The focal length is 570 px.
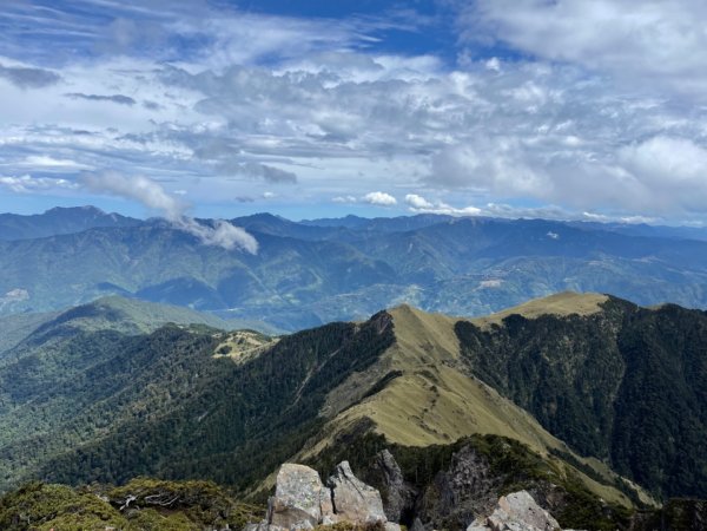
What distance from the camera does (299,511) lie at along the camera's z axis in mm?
67812

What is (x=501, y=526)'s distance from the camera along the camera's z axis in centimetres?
6041

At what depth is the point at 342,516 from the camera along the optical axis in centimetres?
7169

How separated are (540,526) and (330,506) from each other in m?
28.3

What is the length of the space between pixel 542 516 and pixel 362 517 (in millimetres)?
25395

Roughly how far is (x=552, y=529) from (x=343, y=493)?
27443 millimetres

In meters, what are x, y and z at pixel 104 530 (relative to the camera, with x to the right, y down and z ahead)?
(-33.72, 35.80, 77.69)

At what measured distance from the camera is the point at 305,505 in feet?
226

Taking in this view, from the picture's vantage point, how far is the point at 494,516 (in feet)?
217

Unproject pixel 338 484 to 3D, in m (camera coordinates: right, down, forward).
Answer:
(-2.05, 30.41, 79.88)

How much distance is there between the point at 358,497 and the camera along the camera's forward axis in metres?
77.8

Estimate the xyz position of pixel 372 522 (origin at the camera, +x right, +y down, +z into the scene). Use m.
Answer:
(2.07, 27.31, 61.19)

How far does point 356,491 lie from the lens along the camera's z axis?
78688 mm

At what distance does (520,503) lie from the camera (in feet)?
257

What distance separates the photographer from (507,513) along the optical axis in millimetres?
70188
